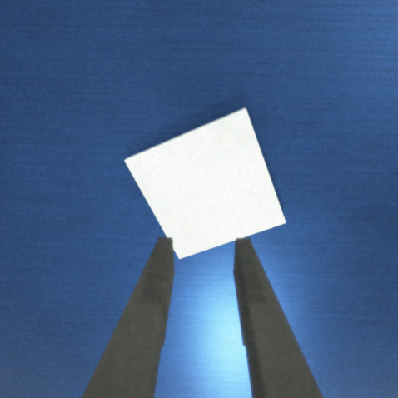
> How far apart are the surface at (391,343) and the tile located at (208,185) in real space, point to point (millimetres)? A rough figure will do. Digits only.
215
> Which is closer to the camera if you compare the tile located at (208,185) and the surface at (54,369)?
tile located at (208,185)
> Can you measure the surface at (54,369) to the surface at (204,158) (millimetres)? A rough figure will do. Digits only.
252
